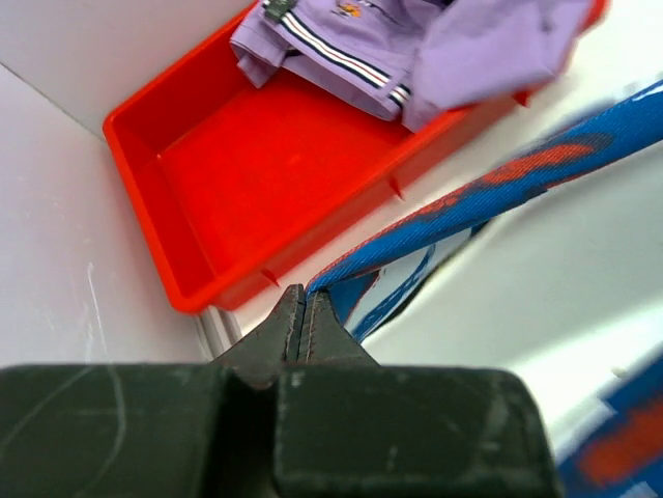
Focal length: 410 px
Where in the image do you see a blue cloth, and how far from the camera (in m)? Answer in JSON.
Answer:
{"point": [435, 223], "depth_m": 0.129}
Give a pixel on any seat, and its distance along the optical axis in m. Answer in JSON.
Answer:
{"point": null, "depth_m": null}
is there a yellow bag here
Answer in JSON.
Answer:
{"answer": false}
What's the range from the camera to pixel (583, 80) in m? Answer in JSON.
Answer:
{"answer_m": 0.376}
